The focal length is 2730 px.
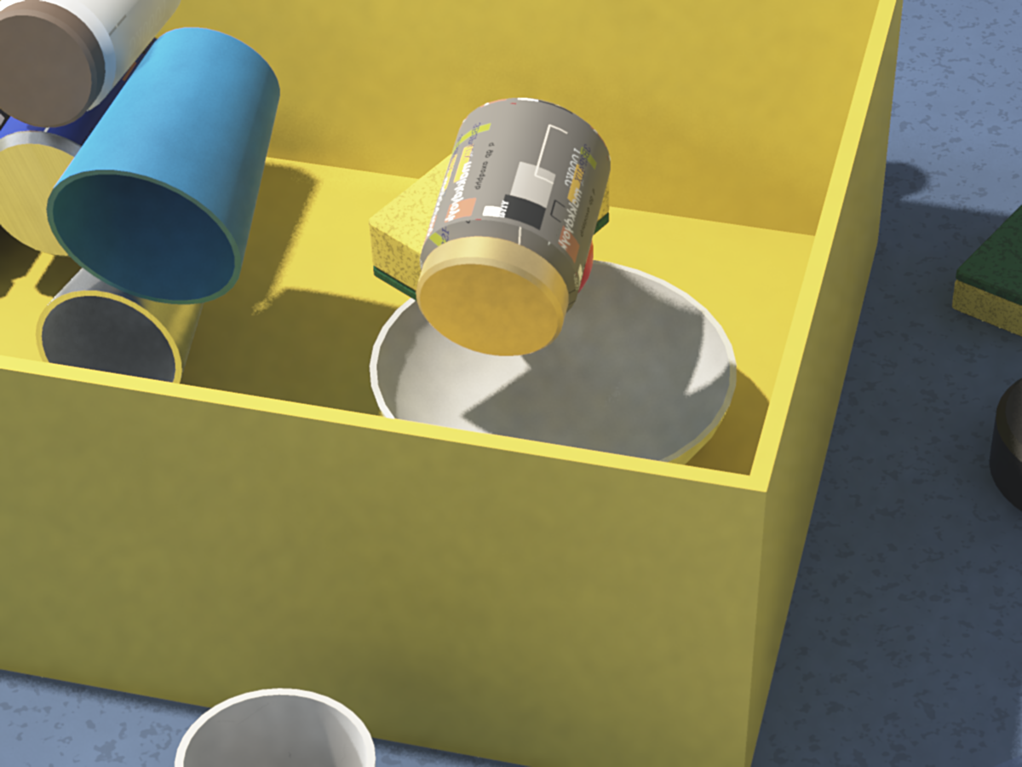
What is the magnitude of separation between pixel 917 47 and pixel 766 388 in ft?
1.081

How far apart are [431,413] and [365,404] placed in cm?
3.9

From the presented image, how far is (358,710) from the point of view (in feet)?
3.716

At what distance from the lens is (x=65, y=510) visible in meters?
1.101

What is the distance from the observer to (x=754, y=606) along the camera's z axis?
104.2cm

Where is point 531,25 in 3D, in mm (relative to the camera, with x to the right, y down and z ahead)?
(10, -180, 1374)

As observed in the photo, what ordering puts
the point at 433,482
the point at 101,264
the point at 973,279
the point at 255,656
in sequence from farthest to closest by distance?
1. the point at 973,279
2. the point at 101,264
3. the point at 255,656
4. the point at 433,482

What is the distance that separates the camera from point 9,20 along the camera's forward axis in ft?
4.095

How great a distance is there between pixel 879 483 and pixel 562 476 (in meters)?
0.285

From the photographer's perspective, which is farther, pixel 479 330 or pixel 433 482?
pixel 479 330

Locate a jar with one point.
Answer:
(513, 227)

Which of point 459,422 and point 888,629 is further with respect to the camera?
point 459,422

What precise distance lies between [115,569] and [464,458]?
174 millimetres

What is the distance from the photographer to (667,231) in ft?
4.641

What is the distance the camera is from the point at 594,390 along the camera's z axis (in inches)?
51.46

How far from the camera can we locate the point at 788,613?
3.934 feet

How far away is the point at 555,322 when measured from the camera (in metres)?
1.133

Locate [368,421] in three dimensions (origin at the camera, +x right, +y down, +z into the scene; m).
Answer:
(-0.054, 0.014, 1.036)
